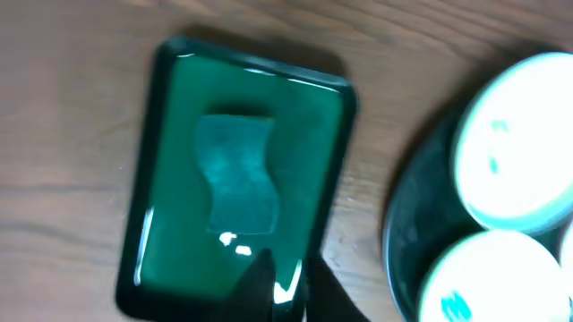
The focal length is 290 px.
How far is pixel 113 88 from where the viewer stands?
11.09 inches

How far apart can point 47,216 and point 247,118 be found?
0.760ft

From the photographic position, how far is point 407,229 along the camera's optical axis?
0.33 m

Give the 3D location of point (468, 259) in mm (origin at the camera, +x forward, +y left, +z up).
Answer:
(328, -205, -112)

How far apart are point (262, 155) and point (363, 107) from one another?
118mm

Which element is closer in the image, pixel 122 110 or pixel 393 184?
pixel 122 110

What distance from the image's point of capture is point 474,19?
1.004 feet

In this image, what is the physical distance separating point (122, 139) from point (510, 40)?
0.42 metres

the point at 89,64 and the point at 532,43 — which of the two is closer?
the point at 89,64

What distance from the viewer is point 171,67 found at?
278 mm

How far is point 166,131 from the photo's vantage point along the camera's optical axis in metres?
0.29

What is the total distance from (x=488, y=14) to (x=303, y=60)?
206 millimetres

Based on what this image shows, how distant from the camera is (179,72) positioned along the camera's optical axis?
0.28 metres

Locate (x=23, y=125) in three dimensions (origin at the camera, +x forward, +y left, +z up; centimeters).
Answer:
(27.9, 25.7, 3.5)

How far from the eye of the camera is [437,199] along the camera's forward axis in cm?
32.5

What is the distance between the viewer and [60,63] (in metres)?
0.27

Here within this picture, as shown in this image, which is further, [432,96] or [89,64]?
[432,96]
